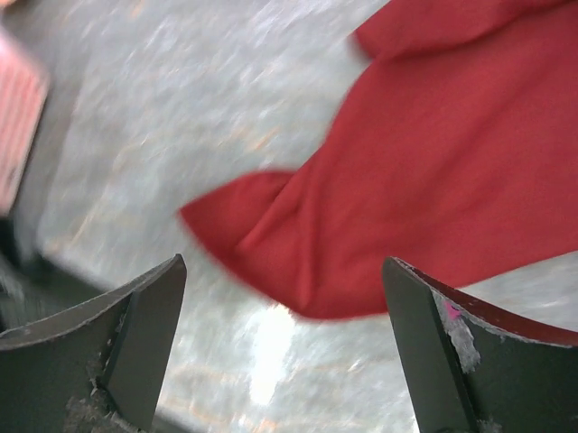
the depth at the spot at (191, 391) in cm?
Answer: 36.1
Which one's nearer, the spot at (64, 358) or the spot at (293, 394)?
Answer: spot at (64, 358)
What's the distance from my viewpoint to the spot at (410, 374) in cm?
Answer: 11.8
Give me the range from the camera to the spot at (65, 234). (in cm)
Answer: 44.1
